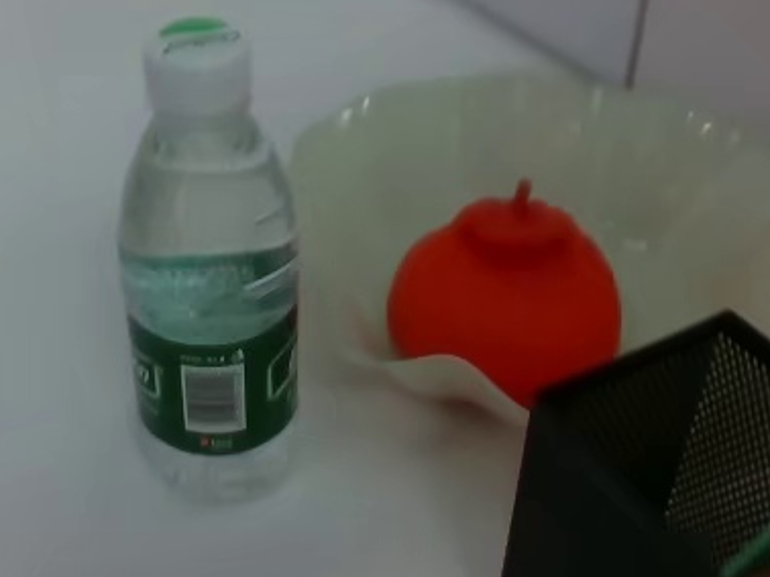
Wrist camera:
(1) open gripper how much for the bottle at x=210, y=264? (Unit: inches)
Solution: 2.2 in
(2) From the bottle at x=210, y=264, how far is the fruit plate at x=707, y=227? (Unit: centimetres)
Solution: 24.8 cm
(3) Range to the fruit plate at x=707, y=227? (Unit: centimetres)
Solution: 51.8 cm
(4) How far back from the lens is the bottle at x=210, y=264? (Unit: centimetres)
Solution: 38.3 cm
